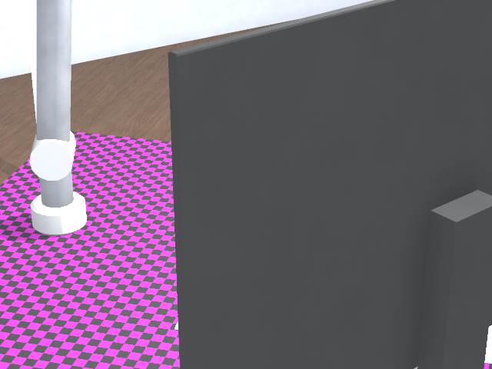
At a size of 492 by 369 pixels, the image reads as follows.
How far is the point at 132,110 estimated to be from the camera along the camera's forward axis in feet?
11.20

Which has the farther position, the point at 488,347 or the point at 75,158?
the point at 75,158

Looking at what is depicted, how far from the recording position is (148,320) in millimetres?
1156

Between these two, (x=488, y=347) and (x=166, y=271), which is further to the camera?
(x=166, y=271)

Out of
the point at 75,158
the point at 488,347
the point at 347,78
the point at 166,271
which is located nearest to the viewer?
the point at 347,78

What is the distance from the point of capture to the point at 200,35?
4090mm

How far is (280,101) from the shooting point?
0.65 meters

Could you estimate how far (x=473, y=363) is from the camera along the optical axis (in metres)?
0.85

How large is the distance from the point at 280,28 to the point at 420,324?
314 mm

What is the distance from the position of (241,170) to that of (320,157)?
68 millimetres

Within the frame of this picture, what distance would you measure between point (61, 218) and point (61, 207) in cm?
1.6

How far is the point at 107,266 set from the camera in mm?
1264

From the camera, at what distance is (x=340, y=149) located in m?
0.70

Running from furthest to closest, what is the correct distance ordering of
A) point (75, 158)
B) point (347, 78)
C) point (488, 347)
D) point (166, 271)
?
point (75, 158), point (166, 271), point (488, 347), point (347, 78)

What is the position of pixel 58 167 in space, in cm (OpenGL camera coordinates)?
(-23.3, 2.1, -129.6)

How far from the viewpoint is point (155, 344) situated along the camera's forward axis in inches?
43.88

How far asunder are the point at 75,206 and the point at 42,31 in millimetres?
233

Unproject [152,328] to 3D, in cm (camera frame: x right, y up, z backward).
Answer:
(-10.2, -15.8, -114.2)

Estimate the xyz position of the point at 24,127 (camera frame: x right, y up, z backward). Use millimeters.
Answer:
(-700, 181, -3287)

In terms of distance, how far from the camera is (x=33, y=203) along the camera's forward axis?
4.397 ft

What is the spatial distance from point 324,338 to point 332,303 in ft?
0.09

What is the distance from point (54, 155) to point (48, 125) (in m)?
0.04
